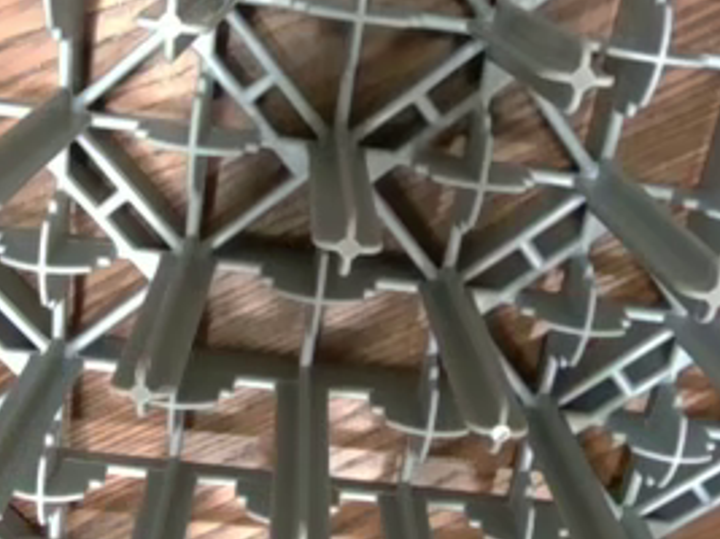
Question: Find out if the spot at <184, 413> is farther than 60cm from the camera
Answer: No

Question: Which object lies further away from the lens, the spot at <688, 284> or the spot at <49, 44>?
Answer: spot at <49, 44>

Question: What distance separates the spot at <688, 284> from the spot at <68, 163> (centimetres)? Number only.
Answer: 15.8

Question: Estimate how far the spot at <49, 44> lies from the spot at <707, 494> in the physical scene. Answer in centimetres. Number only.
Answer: 24.1

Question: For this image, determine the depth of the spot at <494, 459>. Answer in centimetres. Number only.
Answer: 28.7

